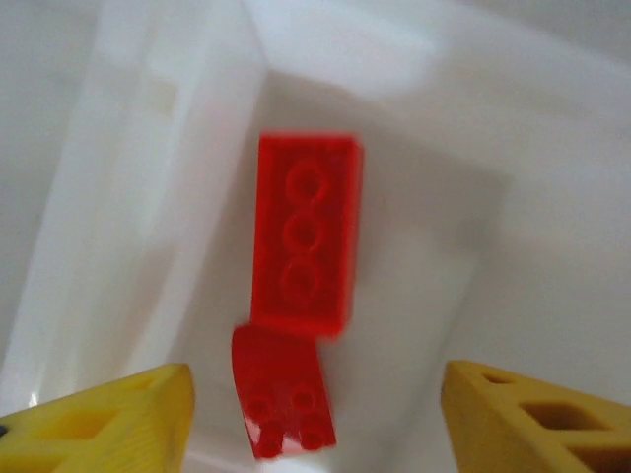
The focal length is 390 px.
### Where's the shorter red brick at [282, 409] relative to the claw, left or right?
left

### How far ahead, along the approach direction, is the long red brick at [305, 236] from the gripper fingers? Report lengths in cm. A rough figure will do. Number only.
4

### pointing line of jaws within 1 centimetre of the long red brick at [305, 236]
No.

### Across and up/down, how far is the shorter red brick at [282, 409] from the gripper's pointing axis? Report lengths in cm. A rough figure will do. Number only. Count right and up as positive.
[-1, -4]

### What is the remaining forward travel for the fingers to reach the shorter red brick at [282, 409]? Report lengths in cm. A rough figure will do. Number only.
3

